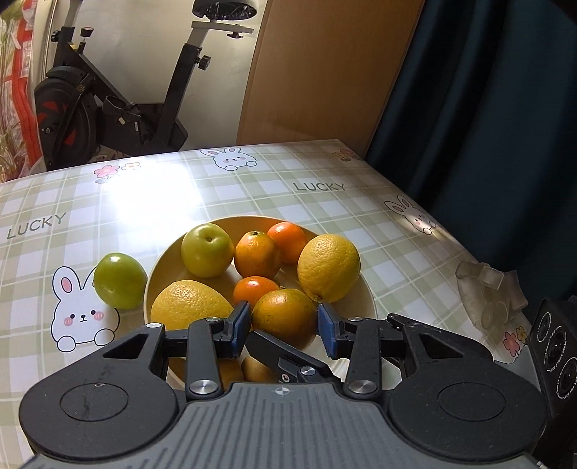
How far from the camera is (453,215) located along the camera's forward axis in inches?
16.90

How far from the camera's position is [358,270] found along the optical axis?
22.5 cm

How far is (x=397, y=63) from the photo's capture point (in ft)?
1.465

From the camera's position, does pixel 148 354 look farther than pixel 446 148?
No

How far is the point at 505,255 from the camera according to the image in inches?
13.87

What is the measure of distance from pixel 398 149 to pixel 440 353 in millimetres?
587

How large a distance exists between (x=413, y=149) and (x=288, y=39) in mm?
353

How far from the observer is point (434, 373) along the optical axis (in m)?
0.057

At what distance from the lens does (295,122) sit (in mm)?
562

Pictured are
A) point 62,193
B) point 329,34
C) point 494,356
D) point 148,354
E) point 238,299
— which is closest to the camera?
point 148,354

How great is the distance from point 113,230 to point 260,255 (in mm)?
168

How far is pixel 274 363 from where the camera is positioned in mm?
128

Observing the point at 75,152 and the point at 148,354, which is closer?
the point at 148,354

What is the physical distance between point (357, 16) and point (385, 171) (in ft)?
1.198

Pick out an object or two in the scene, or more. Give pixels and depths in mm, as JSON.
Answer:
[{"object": "desk", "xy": [379, 224], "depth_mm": 366}, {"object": "shallow cream-yellow round plate", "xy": [364, 307], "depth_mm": 228}, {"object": "mottled orange-green citrus", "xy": [285, 318], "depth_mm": 142}, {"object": "pale green apple", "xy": [207, 250], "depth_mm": 209}, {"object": "large yellow lemon", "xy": [329, 267], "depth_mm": 213}]

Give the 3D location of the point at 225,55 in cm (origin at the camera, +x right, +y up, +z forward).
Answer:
(-26.2, 86.4, 100.1)

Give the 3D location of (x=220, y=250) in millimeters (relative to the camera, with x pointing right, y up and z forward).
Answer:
(-50, -6, 213)

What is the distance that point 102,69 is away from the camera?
2.781 ft
